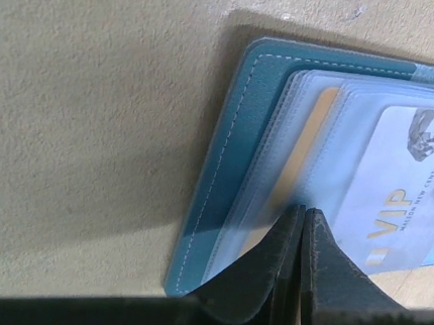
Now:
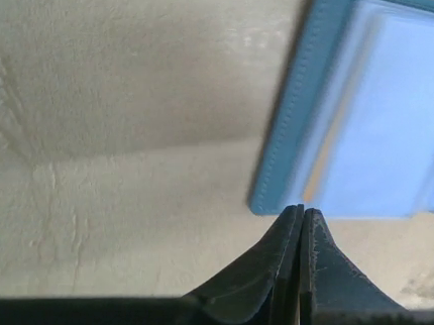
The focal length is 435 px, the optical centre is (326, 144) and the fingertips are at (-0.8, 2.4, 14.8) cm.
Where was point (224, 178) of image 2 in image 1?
[138, 265]
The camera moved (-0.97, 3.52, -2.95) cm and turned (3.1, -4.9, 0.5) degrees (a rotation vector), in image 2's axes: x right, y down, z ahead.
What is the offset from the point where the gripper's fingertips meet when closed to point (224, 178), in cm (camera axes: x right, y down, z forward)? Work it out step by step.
Match in image 1: (138, 265)
Lens distortion: small
Corrected for the turn = (138, 265) rotated by (-3.1, 4.9, -0.5) degrees = (179, 288)
Parallax in y = 288 - 178 = 110 px
Pixels from centre = 288 - 144 = 144 px
Depth = (focal length * move down - pixels from centre * move ahead) / parallax = (435 * 3.52 - 144 * (-2.95)) / 110 = (1531.2 - (-424.8)) / 110 = 1956 / 110 = 17.8 cm
Right of the camera = (x - centre x) * depth / focal length = (224 - 326) * 17.8 / 435 = -4.2 cm
Down from the camera = (y - centre y) * depth / focal length = (178 - 144) * 17.8 / 435 = 1.4 cm
Offset = (right, down, depth) - fingertips = (-4.2, 1.4, 17.8) - (-0.8, 2.4, 14.8) = (-3.4, -1.0, 3.0) cm
Would closing now pinch that exact spot? no
